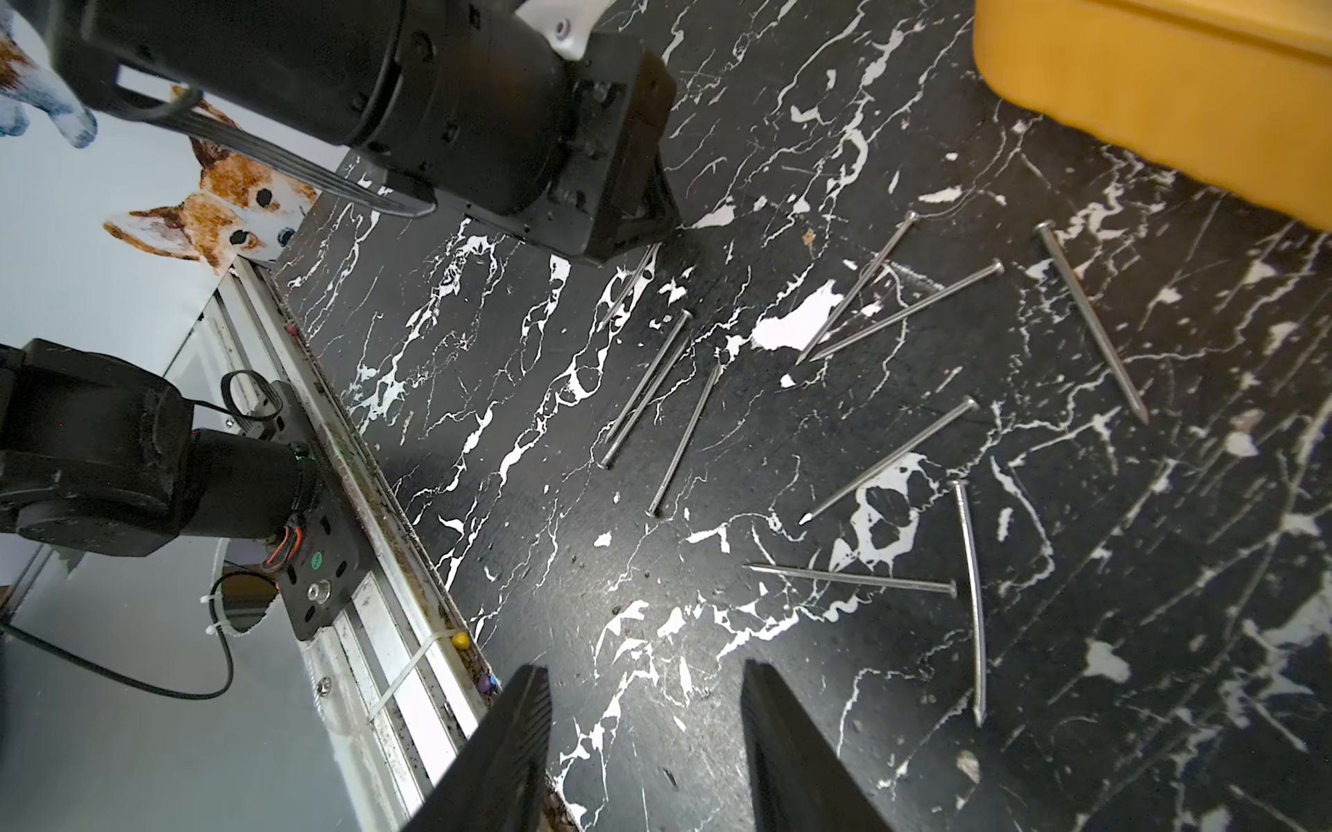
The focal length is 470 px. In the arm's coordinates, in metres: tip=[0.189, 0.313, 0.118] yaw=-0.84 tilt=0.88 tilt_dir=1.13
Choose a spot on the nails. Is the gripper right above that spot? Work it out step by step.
Nails: pixel (889, 460)
Going straight down, the gripper lands at: (761, 641)
Gap right in the picture ≈ 0.055 m
Gap up in the picture ≈ 0.062 m
Picture right, in the arm's axes = (cos(yaw), sin(yaw)) = (cos(-0.84), sin(-0.84)) = (0.667, -0.745)
Picture up, in the arm's axes = (-sin(yaw), cos(yaw)) = (0.745, 0.667)
Move = gap right * picture right + gap up * picture up = 0.055 * (0.667, -0.745) + 0.062 * (0.745, 0.667) = (0.083, 0.000) m
Target = tip + move = (0.189, 0.313) + (0.083, 0.000) = (0.272, 0.313) m
Distance to move = sqrt(0.083^2 + 0.000^2) = 0.083 m
Lined up (within 0.02 m)? 0.083 >= 0.02, so no
